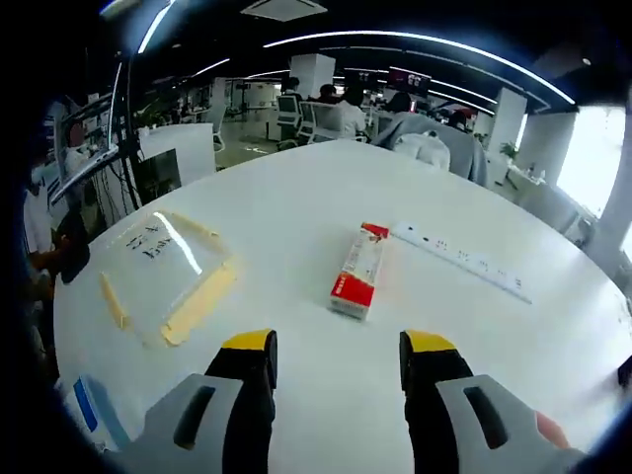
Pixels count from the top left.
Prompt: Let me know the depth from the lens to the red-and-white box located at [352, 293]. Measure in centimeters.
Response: 19.5

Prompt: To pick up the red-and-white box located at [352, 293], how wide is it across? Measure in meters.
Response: 0.037

